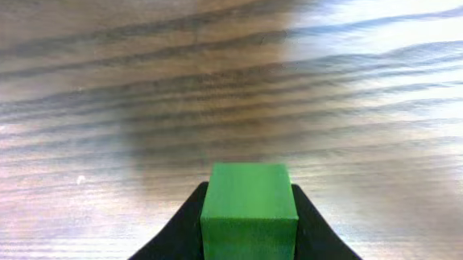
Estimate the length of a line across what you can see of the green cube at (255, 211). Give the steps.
True size ≈ 2.6 cm
Endpoints: (202, 211), (295, 211)
Apparent size = 295 - 202 = 93 px
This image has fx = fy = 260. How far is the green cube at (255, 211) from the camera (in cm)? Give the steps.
Depth = focal length × true size / apparent size = 260 × 2.6 / 93 = 7.3 cm
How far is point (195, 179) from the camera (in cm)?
12.6
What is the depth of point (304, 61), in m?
0.106
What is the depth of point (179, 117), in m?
0.114
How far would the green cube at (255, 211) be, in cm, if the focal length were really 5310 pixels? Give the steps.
Depth = focal length × true size / apparent size = 5310 × 2.6 / 93 = 148.5 cm
